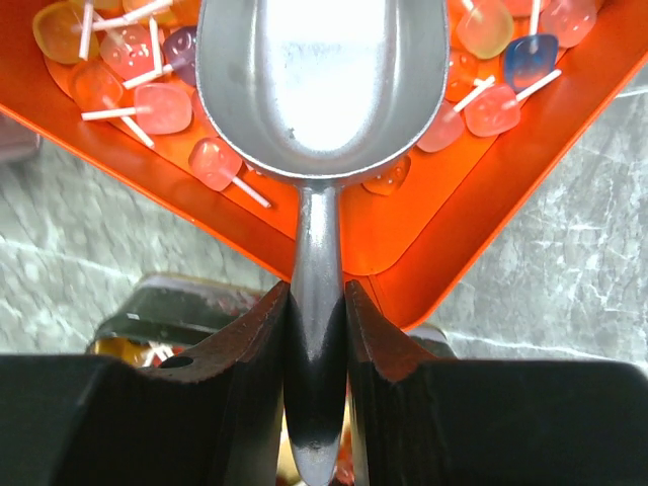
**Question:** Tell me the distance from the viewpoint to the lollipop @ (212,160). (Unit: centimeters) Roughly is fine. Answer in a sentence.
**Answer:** The depth is 17 centimeters.

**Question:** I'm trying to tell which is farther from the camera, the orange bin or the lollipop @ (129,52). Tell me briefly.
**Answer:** Probably the orange bin.

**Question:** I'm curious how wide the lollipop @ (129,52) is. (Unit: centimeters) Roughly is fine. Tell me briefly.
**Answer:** 2 centimeters

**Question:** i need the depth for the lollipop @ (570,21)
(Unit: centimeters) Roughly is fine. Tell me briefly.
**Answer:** Roughly 16 centimeters.

